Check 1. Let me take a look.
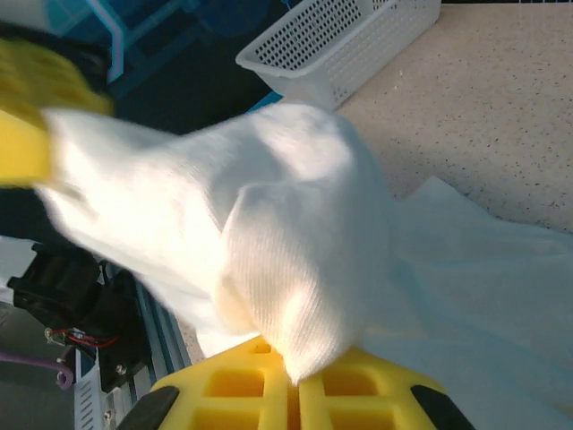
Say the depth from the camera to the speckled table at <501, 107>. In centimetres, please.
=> The speckled table at <501, 107> sits about 42.6 centimetres away.
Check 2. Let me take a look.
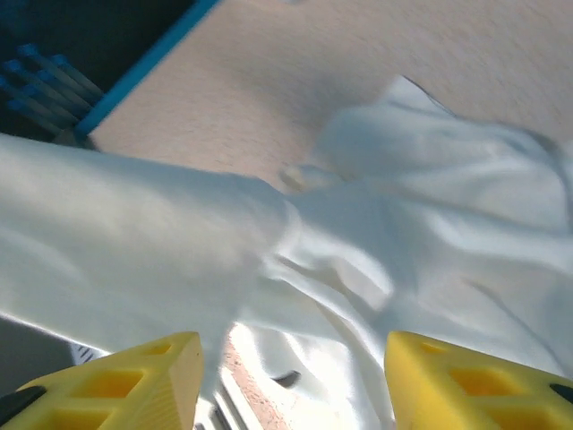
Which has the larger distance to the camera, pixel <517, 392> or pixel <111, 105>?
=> Pixel <111, 105>, I'd say.
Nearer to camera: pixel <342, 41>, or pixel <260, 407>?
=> That's pixel <260, 407>.
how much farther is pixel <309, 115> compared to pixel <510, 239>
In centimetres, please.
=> Approximately 18.3 centimetres.
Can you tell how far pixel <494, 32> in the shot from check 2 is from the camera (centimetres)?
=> 37.1 centimetres, roughly.
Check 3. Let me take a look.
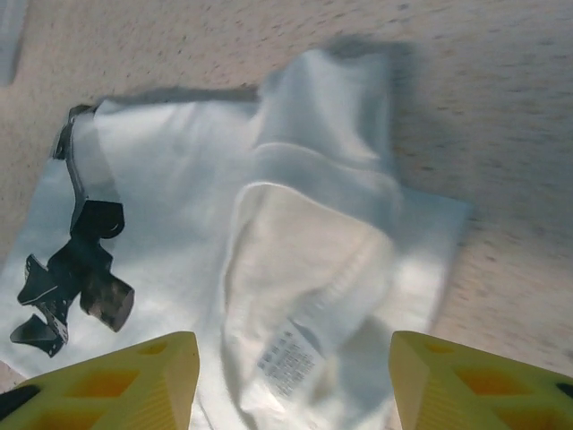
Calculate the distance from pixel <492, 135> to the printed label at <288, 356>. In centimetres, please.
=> It comes to 14.4 centimetres.
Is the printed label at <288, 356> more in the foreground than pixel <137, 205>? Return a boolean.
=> True
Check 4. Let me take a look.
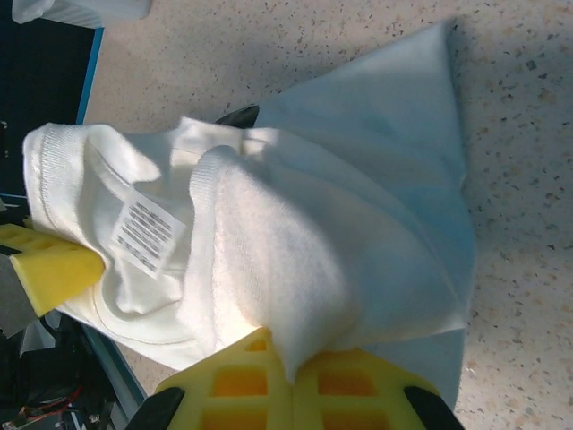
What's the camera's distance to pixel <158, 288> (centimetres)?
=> Depth: 17.6 centimetres.
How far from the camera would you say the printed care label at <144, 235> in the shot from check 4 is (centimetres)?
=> 17.1 centimetres, roughly.
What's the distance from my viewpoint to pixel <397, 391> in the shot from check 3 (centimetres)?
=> Pixel <397, 391> in the shot from check 3 sits about 8.9 centimetres away.
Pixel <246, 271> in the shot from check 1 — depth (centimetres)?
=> Looks like 7.3 centimetres.
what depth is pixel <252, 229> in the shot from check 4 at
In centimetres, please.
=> Its depth is about 8.4 centimetres.
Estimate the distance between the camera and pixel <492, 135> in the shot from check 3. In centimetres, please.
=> It's roughly 16.7 centimetres from the lens.
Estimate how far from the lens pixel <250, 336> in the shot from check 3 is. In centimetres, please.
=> Its depth is about 18.5 centimetres.
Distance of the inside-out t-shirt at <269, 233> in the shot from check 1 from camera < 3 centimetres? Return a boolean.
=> False
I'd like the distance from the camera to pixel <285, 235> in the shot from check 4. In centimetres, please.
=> It's 7.9 centimetres away.
